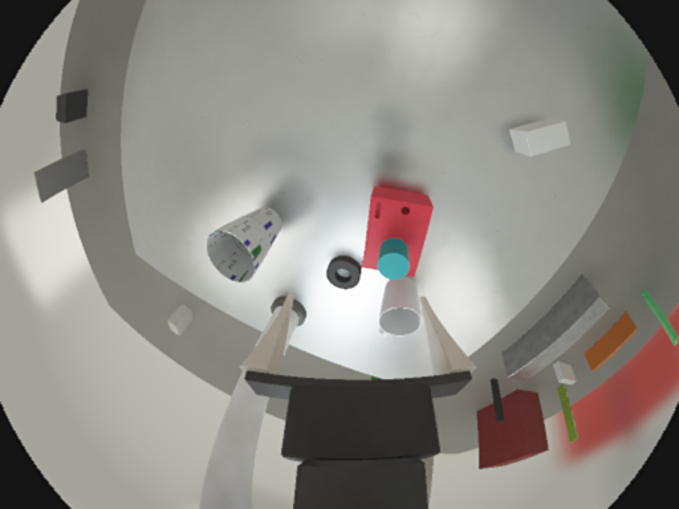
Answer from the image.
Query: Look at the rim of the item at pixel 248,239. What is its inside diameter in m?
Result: Approx. 0.090 meters
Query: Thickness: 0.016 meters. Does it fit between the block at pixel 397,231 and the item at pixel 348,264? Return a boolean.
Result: True
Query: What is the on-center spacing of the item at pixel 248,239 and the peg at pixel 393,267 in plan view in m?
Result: Approx. 0.236 meters
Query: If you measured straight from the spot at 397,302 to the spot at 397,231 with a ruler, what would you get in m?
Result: Approx. 0.118 meters
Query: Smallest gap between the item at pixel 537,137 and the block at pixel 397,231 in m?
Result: Approx. 0.165 meters
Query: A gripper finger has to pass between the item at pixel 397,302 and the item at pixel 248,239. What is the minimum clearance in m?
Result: Approx. 0.209 meters
